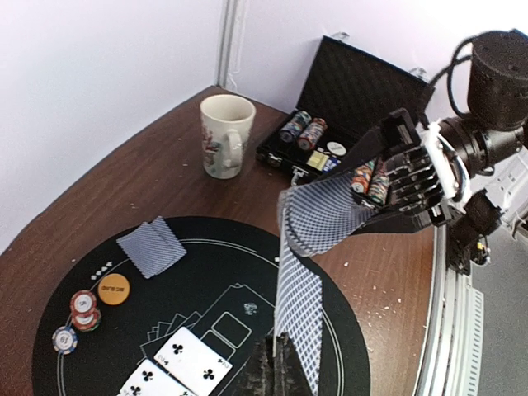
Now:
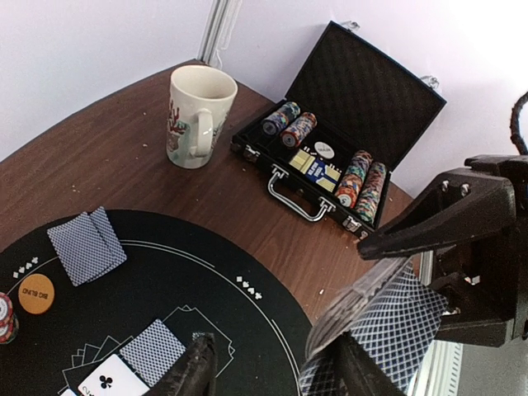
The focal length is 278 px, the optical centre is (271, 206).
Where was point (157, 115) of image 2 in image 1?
[190, 139]
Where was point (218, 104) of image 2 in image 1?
[242, 124]
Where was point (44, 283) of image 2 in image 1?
[120, 279]
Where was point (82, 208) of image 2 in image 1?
[141, 219]
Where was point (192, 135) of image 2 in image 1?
[225, 151]
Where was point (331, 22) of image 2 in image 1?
[323, 37]
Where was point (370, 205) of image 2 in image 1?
[380, 188]
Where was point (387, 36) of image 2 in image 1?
[374, 40]
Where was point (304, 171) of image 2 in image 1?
[320, 168]
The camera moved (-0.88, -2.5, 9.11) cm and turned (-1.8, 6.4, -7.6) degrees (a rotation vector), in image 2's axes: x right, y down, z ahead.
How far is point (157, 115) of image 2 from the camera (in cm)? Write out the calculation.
Same point in image 1: (190, 139)
Lens distortion: too large to triangulate
Estimated depth: about 46.4 cm
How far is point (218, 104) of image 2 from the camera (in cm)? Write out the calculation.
Same point in image 1: (242, 124)
Lens distortion: too large to triangulate
Estimated depth: about 32.9 cm
